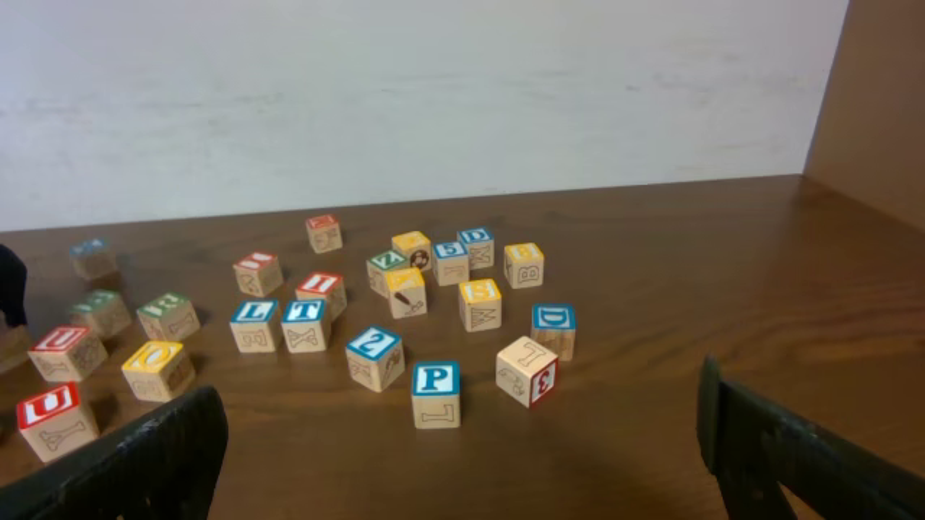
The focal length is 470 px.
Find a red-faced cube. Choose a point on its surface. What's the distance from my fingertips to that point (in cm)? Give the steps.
Where the fingertips would meet: pixel (457, 430), depth ≈ 9.5 cm
Red-faced cube: pixel (68, 353), depth ≈ 33.7 cm
Forward = object depth − fingertip depth = 33.7 − 9.5 = 24.2 cm
Right of the fingertips ≈ -28.3 cm
Down from the fingertips ≈ 3.4 cm
Total distance = √(forward² + right² + down²) = √(24.2² + (-28.3)² + 3.4²) = 37.4 cm
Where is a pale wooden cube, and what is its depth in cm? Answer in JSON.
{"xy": [159, 370], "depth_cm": 31.5}
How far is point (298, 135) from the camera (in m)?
0.567
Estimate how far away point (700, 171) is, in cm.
64.9
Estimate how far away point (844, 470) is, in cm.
6.3
